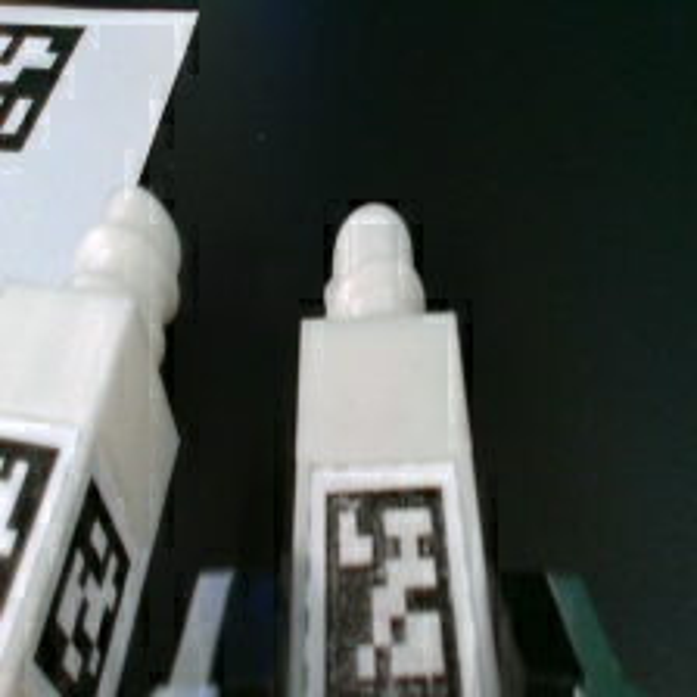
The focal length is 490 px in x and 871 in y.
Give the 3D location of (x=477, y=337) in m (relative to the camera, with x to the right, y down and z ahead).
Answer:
(0.033, -0.001, 0.130)

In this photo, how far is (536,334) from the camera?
0.130 metres

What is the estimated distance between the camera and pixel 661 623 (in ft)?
0.329

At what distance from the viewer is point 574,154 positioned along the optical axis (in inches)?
6.19

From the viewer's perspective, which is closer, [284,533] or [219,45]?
[284,533]

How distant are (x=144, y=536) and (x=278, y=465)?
0.030 meters

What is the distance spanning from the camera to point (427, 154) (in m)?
0.160

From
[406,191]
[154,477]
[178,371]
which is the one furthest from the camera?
[406,191]

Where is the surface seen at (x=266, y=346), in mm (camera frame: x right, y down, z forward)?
(-24, 1, 132)

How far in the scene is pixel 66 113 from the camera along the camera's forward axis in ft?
0.575

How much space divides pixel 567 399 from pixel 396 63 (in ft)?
0.313

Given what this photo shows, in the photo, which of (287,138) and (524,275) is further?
(287,138)

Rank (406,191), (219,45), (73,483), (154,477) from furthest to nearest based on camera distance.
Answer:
(219,45) > (406,191) > (154,477) > (73,483)

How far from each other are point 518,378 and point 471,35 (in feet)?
0.305

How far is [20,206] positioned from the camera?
6.17 inches

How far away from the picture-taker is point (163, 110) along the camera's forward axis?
17.4 cm

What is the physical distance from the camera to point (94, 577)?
9.0 centimetres

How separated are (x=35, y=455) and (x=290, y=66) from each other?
0.123 metres

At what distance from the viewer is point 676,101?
0.166 meters

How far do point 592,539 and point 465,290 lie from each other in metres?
0.048

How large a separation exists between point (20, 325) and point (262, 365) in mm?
53

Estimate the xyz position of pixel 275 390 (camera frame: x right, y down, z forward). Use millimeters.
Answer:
(-20, 7, 126)

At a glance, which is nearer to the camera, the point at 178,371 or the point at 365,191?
the point at 178,371
